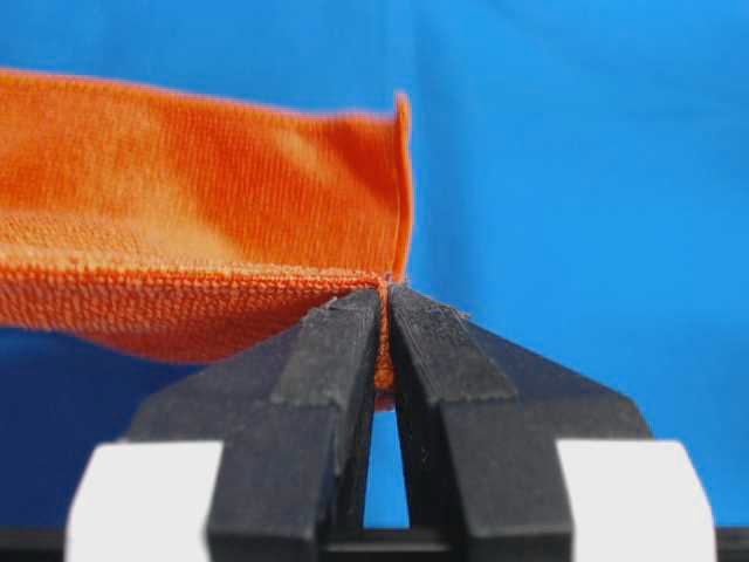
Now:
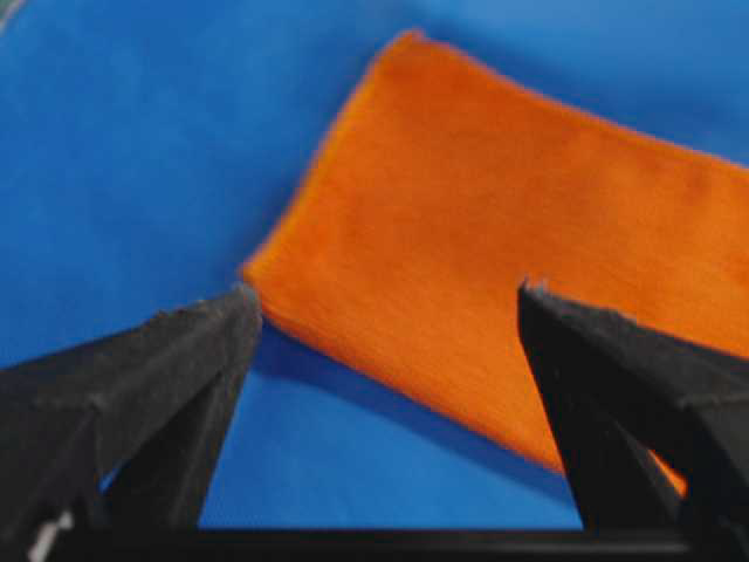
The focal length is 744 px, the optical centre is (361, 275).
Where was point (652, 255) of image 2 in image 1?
out of view
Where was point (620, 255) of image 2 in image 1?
out of view
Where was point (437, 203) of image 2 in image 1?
out of view
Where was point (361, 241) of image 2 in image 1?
out of view
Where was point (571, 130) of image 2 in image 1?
out of view
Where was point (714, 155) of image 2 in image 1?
out of view
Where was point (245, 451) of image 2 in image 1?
out of view
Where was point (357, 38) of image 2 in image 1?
out of view
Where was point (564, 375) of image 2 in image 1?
on the gripper
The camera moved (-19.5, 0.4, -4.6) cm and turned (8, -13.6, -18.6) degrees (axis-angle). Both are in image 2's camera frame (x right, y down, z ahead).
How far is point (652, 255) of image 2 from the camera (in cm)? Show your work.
Same point in image 1: out of view, so can't triangulate
Depth ~ 28.3 cm
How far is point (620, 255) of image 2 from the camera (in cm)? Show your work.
Same point in image 1: out of view, so can't triangulate
Depth ~ 28.3 cm
